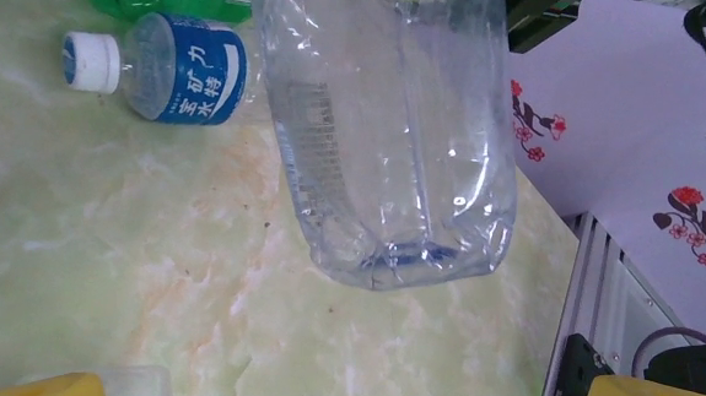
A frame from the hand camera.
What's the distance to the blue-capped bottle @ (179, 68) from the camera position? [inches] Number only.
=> 10.3
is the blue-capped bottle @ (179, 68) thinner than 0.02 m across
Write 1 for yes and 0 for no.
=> 0
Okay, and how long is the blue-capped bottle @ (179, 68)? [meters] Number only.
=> 0.104
